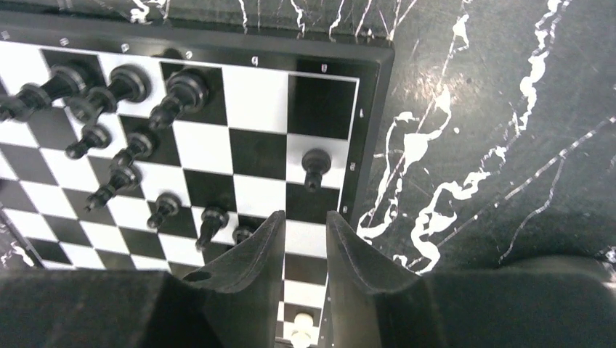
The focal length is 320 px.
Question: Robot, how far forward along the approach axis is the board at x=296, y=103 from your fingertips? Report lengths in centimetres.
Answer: 4.5cm

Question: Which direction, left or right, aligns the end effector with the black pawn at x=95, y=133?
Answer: left

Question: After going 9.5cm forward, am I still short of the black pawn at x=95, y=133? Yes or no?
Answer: no

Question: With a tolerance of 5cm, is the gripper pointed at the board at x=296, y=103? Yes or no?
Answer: yes

